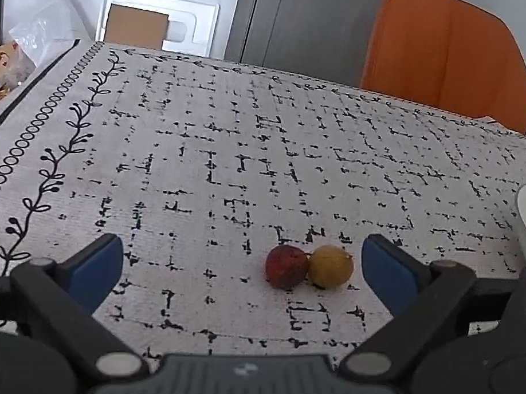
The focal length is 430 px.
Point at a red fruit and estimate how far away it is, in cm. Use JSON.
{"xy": [285, 263], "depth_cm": 22.8}
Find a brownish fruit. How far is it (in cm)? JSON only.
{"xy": [329, 263], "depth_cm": 23.1}
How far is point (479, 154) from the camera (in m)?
0.461
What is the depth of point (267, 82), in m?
0.493
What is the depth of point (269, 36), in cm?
172.4
